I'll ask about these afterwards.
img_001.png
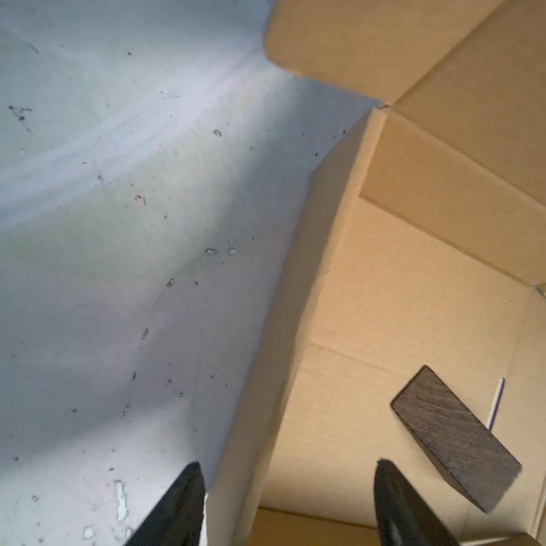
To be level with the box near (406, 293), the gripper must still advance 8.4 centimeters.
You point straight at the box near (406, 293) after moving 6.5 centimeters to the right and 1.7 centimeters up.
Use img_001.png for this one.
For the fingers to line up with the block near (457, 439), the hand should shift 9.3 centimeters to the right.
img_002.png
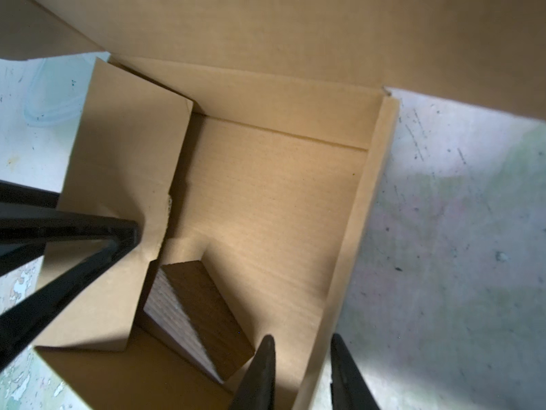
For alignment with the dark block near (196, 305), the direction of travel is left.
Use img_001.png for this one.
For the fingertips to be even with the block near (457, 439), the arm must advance 5.3 centimeters.
